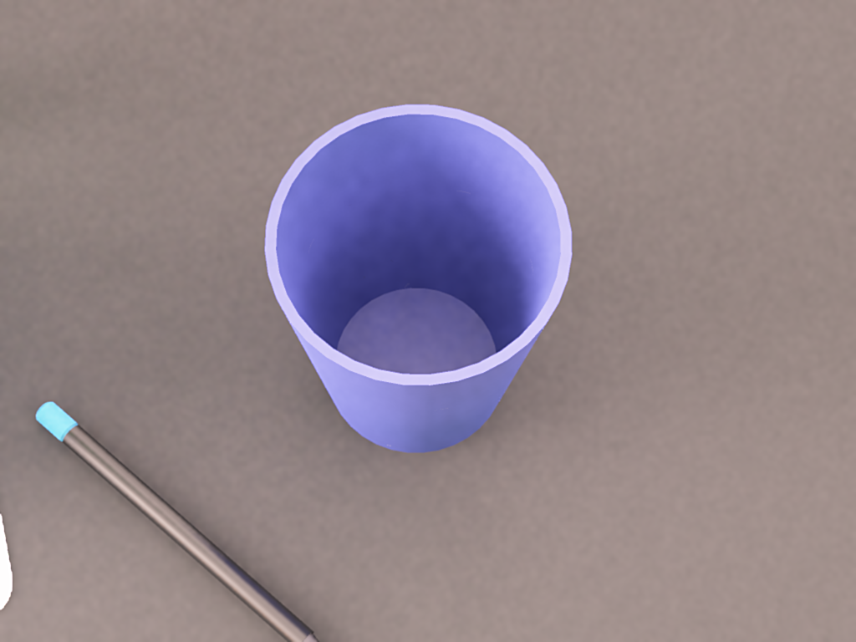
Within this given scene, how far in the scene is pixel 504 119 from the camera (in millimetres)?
610

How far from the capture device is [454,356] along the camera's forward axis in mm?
574

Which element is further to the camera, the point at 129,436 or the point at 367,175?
the point at 129,436

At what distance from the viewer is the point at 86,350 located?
57.7 cm

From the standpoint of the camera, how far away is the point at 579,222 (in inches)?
23.48

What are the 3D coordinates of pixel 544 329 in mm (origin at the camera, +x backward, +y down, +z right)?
(-582, 3, 39)

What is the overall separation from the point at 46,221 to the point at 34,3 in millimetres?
86

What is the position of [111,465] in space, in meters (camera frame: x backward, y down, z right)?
(-0.555, 0.046, -0.101)

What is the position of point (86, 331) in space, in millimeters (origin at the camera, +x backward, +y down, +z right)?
(-580, 3, -113)

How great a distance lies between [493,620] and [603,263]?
128 mm

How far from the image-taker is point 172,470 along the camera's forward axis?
1.846 feet

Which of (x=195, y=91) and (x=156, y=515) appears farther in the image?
(x=195, y=91)

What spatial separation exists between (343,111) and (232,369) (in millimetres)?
102

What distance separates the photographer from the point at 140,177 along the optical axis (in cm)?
60.0

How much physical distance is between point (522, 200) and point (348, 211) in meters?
0.06

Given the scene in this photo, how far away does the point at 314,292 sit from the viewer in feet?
1.75

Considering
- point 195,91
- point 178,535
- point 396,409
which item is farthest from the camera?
point 195,91

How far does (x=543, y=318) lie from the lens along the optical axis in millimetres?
473

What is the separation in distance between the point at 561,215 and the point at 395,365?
0.11m

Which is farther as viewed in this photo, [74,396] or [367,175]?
[74,396]

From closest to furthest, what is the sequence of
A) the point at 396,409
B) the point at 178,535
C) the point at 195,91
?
the point at 396,409 → the point at 178,535 → the point at 195,91

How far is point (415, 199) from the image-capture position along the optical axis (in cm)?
53.4

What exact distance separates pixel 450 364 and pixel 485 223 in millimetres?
60
